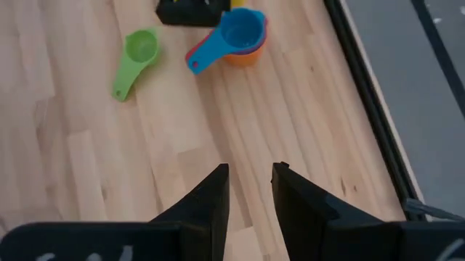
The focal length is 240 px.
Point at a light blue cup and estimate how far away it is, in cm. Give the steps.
Position in the image: (241, 32)
Edge pixels: (188, 53), (265, 19)
Apparent span = sqrt((265 - 188)^2 + (53 - 19)^2) = 84 px
Real span: about 13.4 cm
Distance = focal length * real span / apparent span = 240 * 13.4 / 84 = 38.3 cm
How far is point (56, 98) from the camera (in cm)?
42.2
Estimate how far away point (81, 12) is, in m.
0.45
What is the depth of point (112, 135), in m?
0.41
